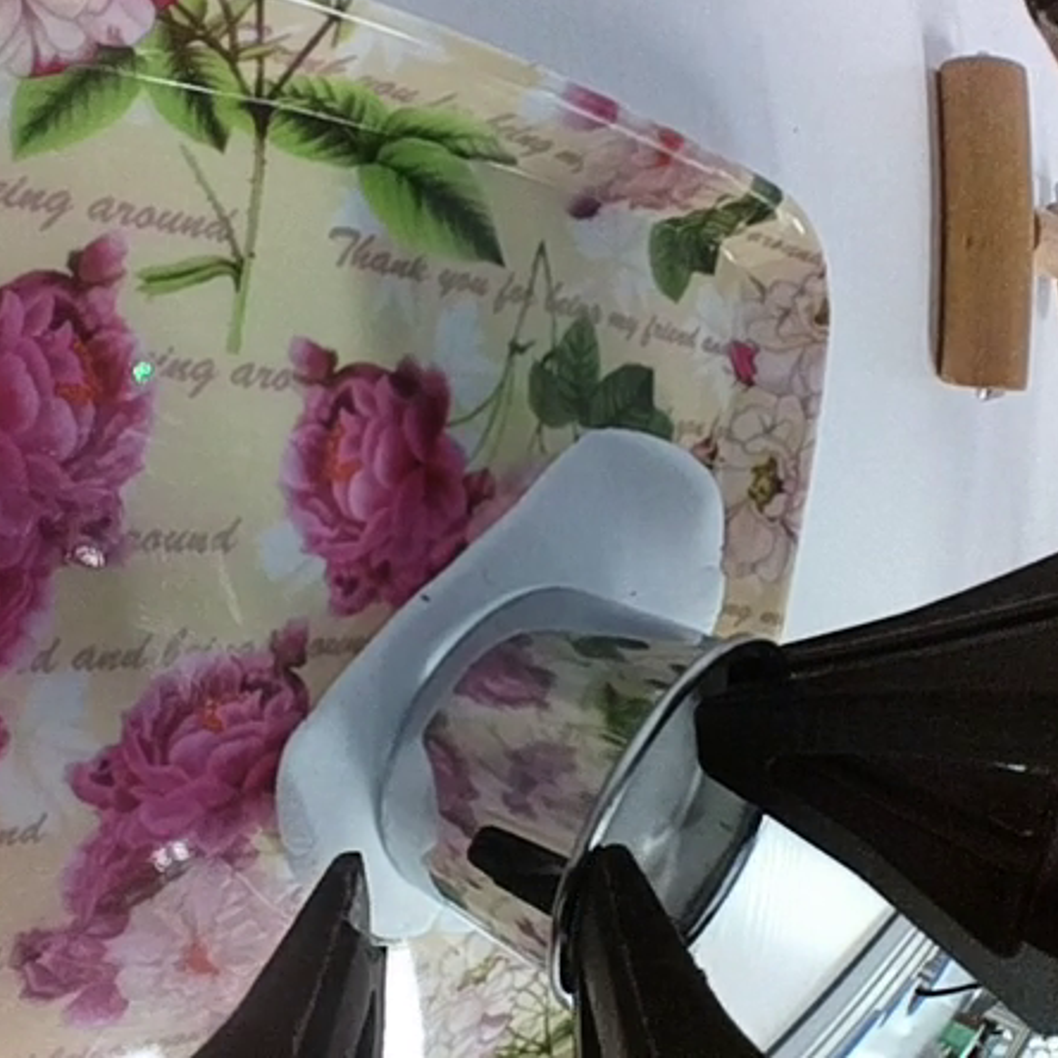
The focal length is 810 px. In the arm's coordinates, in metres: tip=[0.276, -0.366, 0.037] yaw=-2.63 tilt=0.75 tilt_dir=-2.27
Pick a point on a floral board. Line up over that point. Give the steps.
Floral board: pixel (187, 284)
Where the gripper would land: (470, 871)
Gap right in the picture ≈ -0.020 m
Gap up in the picture ≈ 0.073 m
Picture right, in the arm's axes = (cos(yaw), sin(yaw)) = (cos(-2.63), sin(-2.63)) = (-0.872, -0.490)
Picture up, in the arm's axes = (-sin(yaw), cos(yaw)) = (0.490, -0.872)
Move = gap right * picture right + gap up * picture up = -0.020 * (-0.872, -0.490) + 0.073 * (0.490, -0.872) = (0.053, -0.054) m
Target = tip + move = (0.276, -0.366) + (0.053, -0.054) = (0.329, -0.420) m
Distance to move = sqrt(0.053^2 + (-0.054)^2) = 0.076 m
Lined up before the move (within 0.02 m)? 0.076 >= 0.02, so no
